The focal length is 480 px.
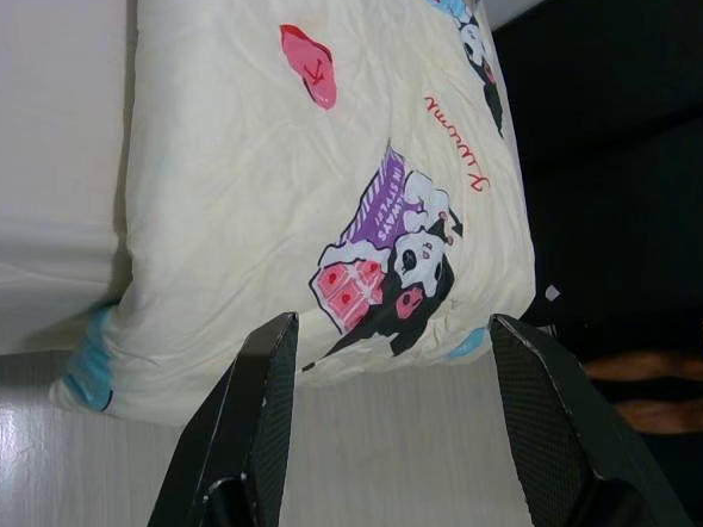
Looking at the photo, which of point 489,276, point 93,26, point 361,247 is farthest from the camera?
point 489,276

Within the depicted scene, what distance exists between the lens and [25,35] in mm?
265

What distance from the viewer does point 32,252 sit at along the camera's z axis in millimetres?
256

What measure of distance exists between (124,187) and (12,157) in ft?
0.184

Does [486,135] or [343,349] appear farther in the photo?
[486,135]

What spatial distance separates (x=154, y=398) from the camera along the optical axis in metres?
0.325

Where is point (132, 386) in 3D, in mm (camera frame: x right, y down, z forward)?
(-144, 81, 313)

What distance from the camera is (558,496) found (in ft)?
0.260

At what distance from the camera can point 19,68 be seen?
0.259 metres

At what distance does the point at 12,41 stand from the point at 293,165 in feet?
0.580

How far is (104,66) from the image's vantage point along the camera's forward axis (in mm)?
294

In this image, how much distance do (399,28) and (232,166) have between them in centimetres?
37.5

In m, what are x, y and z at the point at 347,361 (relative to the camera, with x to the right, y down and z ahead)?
(-0.005, 0.096, 0.472)

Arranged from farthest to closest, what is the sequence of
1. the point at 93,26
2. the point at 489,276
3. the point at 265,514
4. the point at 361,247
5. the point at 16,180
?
1. the point at 489,276
2. the point at 361,247
3. the point at 93,26
4. the point at 16,180
5. the point at 265,514

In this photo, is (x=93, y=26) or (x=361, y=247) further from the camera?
(x=361, y=247)

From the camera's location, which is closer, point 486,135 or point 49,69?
point 49,69

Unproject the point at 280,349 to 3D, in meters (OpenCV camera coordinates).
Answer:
(-0.015, 0.017, 0.097)

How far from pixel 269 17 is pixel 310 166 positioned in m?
0.120

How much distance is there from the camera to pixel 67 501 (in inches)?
25.83

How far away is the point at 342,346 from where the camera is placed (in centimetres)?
42.6

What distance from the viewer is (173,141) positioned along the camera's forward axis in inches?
11.26

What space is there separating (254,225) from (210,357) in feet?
0.312
